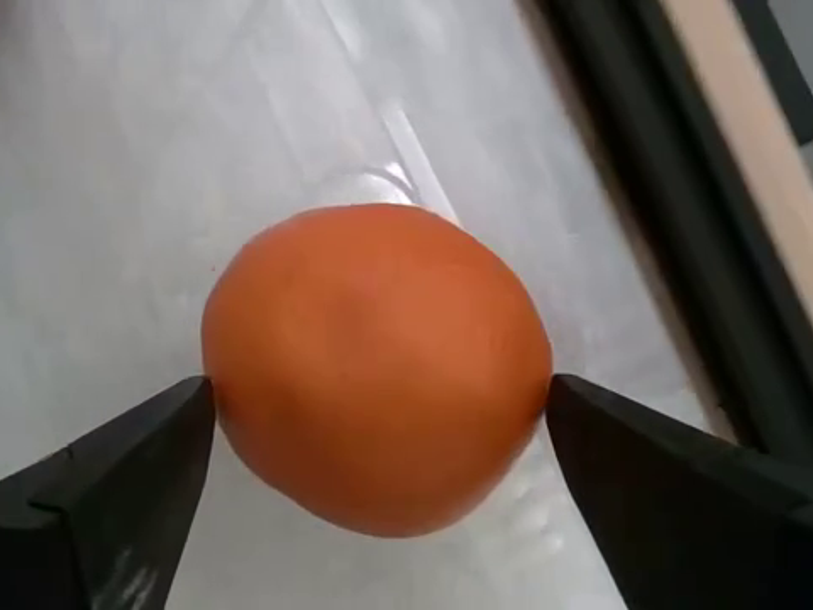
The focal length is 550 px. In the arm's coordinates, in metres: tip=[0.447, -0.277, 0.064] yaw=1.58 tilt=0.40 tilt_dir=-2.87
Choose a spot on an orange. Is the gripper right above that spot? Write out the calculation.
Orange: at (370, 360)
Going straight down, the gripper lands at: (383, 401)
Offset right in the image ≈ -0.002 m
Offset up in the image ≈ 0.009 m
Image right, in the arm's axes = (cos(yaw), sin(yaw)) = (cos(1.58), sin(1.58)) = (-0.009, 1.000)
Image up, in the arm's axes = (-sin(yaw), cos(yaw)) = (-1.000, -0.009)
Move = offset right × image right + offset up × image up = -0.002 × (-0.009, 1.000) + 0.009 × (-1.000, -0.009) = (-0.009, -0.002) m
Target = tip + move = (0.447, -0.277) + (-0.009, -0.002) = (0.438, -0.279) m
Length of the move = √((-0.009)² + (-0.002)²) = 0.009 m
Lined up (within 0.02 m)? 0.009 < 0.02, so yes
